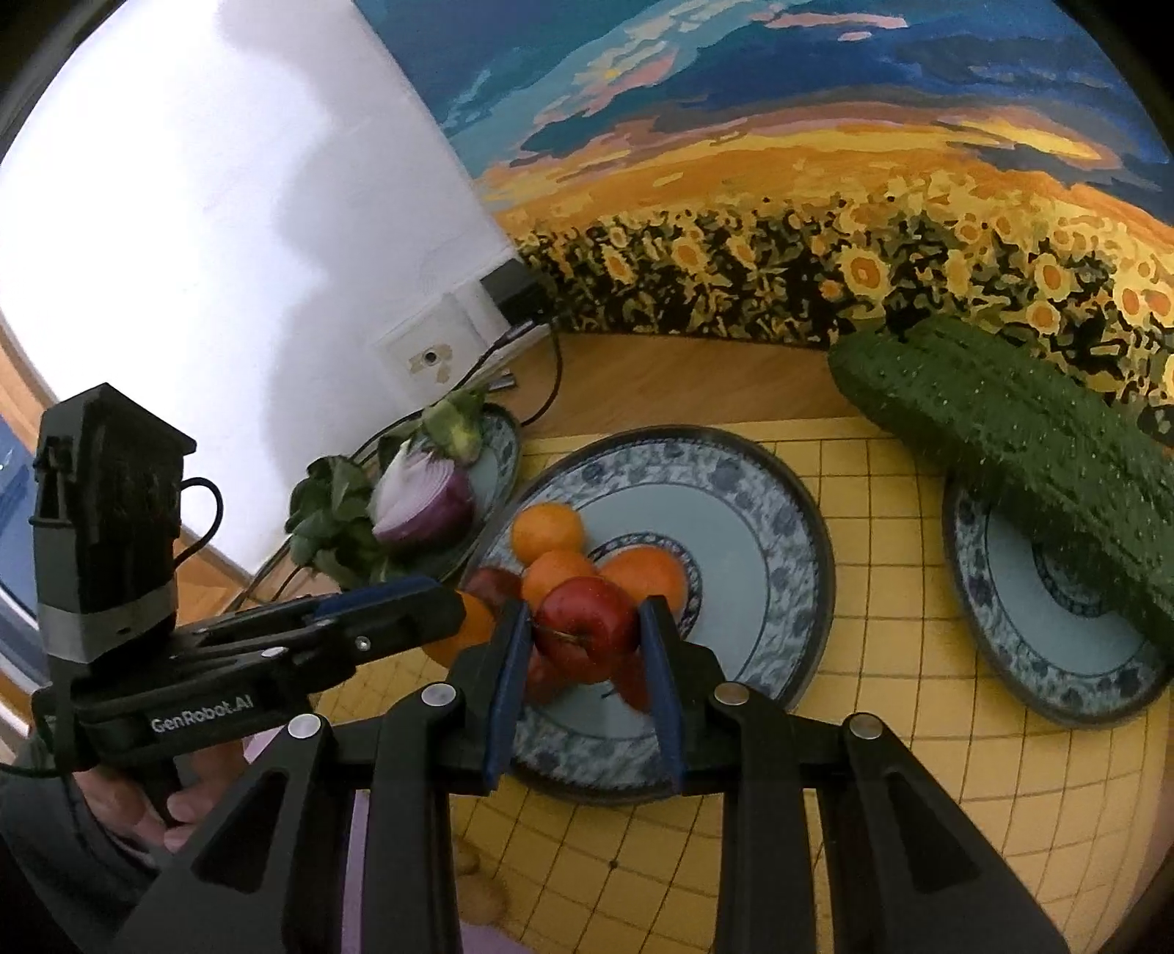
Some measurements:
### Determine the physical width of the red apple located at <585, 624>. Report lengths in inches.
1.0

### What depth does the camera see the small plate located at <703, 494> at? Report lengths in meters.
0.205

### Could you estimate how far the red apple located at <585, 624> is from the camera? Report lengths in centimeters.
11.2

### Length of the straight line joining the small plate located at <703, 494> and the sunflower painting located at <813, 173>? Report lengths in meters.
0.168

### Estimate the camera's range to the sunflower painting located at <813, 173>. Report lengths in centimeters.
15.4

